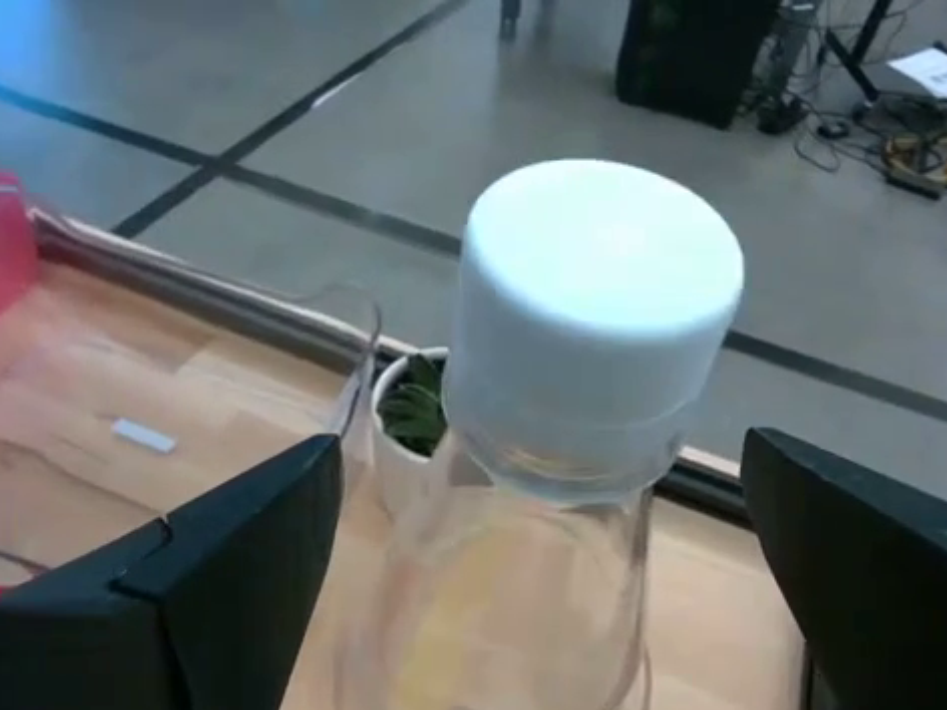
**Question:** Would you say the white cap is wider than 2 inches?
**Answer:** no

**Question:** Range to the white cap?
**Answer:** approximately 2.6 inches

